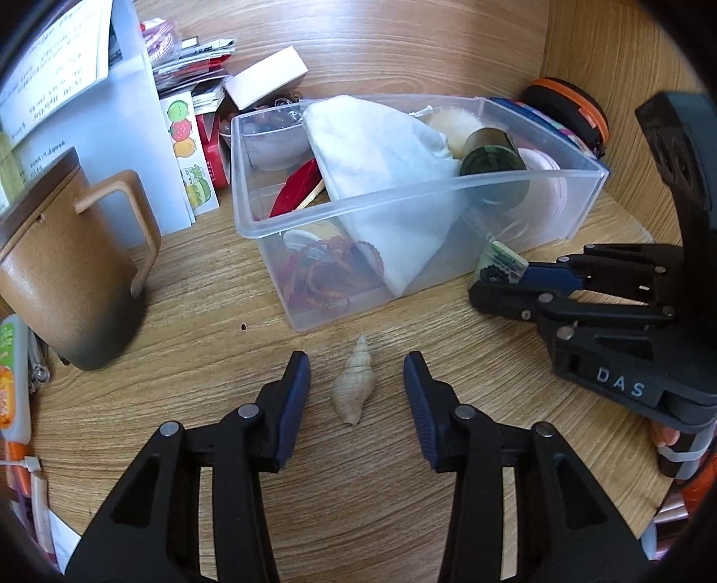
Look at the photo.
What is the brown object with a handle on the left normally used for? It is normally used for holding drinks.
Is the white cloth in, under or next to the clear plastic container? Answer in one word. In
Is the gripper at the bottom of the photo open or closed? The gripper is open.
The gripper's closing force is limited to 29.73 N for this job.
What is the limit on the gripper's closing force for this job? The closing force is limited to 29.73 N.
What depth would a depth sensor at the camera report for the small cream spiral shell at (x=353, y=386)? Around 0.113 metres
